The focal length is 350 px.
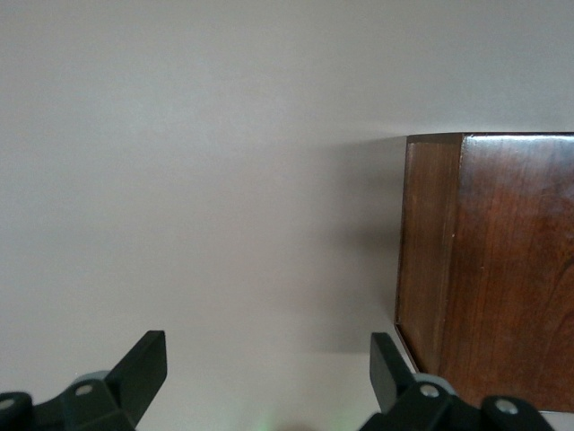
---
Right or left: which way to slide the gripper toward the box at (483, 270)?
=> right
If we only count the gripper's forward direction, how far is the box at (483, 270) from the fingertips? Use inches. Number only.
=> 9.2
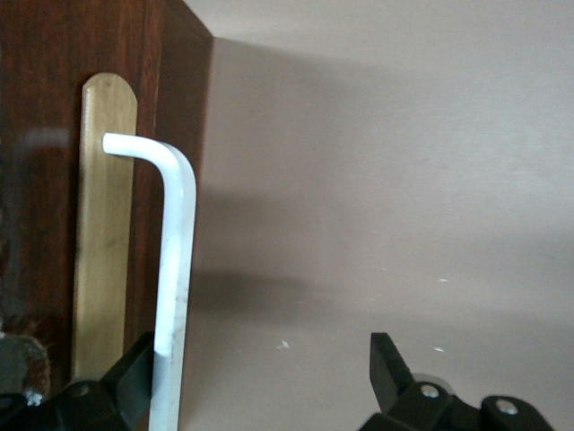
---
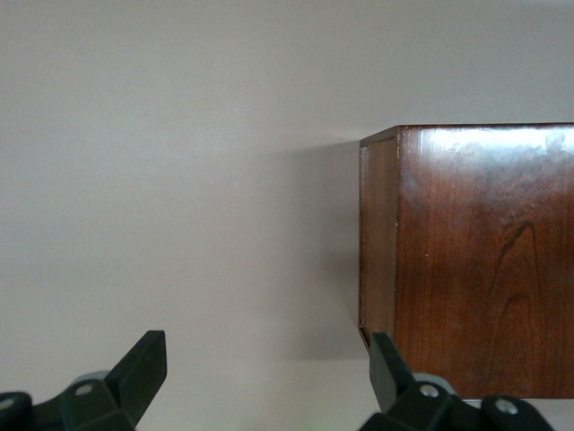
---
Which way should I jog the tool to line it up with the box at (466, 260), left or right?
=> right
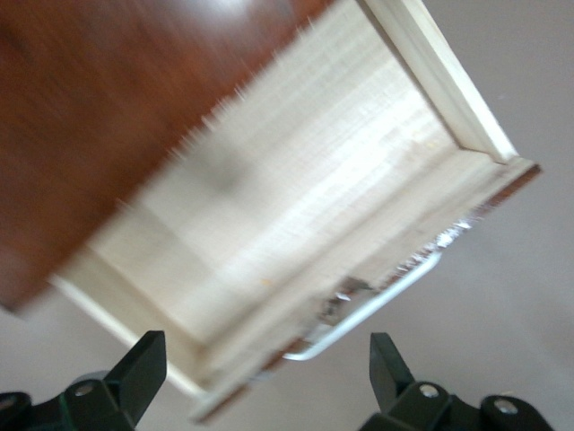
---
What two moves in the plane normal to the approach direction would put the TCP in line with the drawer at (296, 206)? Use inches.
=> 0.6 to the right, 2.3 up
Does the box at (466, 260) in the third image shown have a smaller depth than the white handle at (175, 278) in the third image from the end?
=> Nope.
